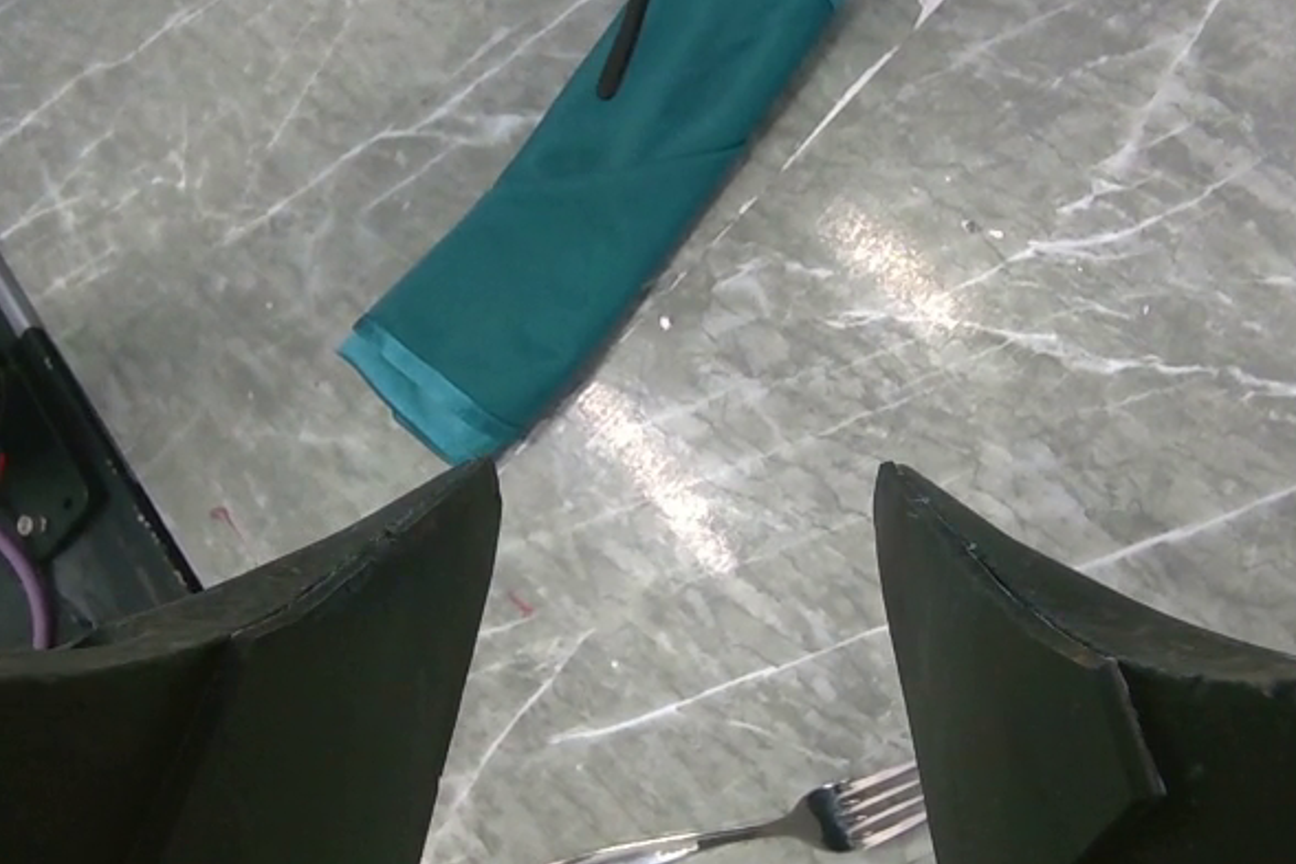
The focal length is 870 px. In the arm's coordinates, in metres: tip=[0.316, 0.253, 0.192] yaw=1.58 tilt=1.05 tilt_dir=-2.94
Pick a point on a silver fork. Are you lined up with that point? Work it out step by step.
Silver fork: pixel (863, 812)
Going straight down, the gripper lands at: (864, 494)
Gap right in the image ≈ -0.004 m
Gap up in the image ≈ -0.112 m
Image right, in the arm's axes = (cos(yaw), sin(yaw)) = (cos(1.58), sin(1.58)) = (-0.009, 1.000)
Image up, in the arm's axes = (-sin(yaw), cos(yaw)) = (-1.000, -0.009)
Move = gap right × image right + gap up × image up = -0.004 × (-0.009, 1.000) + (-0.112) × (-1.000, -0.009) = (0.112, -0.003) m
Target = tip + move = (0.316, 0.253) + (0.112, -0.003) = (0.428, 0.250) m
Length of the move = √(0.112² + (-0.003)²) = 0.112 m
Lined up (within 0.02 m)? 0.112 ≥ 0.02, so no
